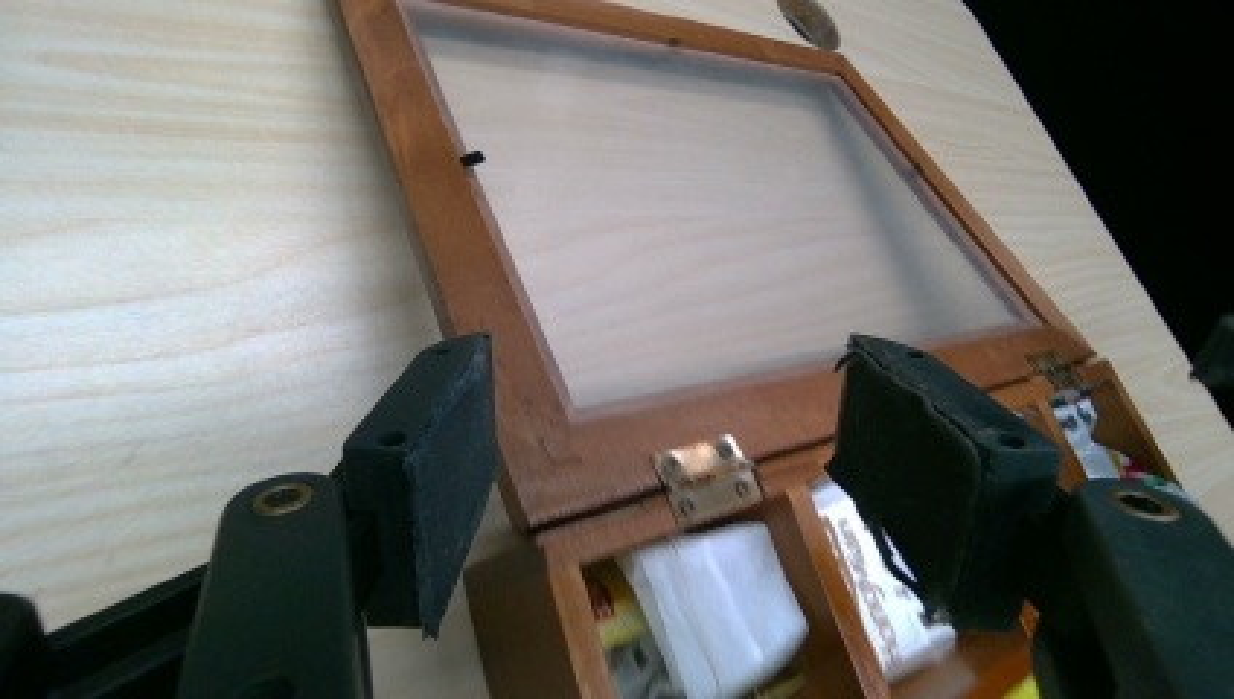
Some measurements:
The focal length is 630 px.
Input: Adding atmospheric haze in post, where far objects fade toward gray, which of the lid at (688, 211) or the brass hinge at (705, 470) would keep more of its original color? Answer in JSON.
Output: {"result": "the brass hinge"}
Input: Should the photographer's focus distance for the brass hinge be set nearer or farther compared with that for the lid? Answer in JSON.
Output: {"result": "nearer"}
